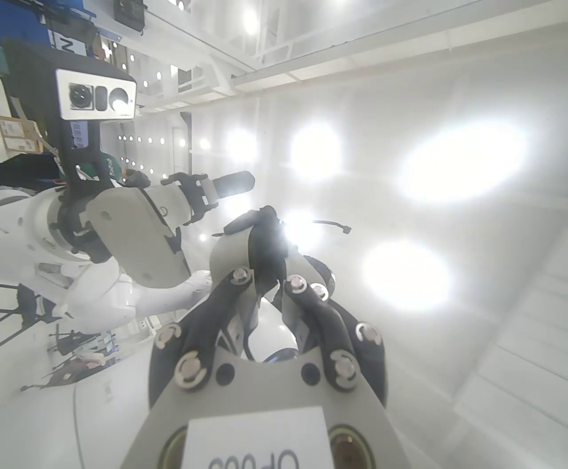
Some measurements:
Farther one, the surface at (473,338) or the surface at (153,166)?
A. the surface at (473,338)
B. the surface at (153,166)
B. the surface at (153,166)

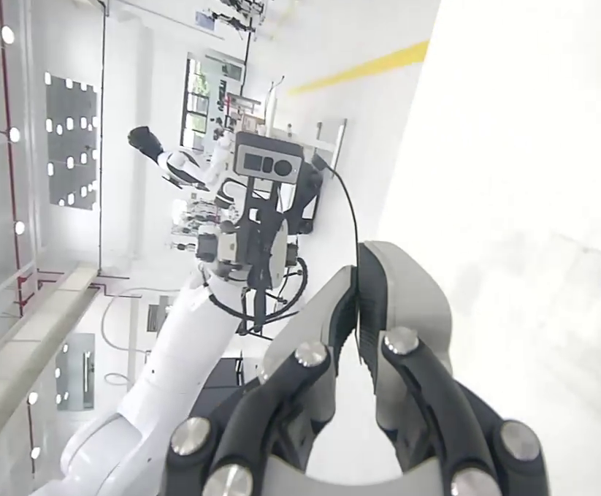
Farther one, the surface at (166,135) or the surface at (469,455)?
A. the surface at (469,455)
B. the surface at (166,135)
B. the surface at (166,135)

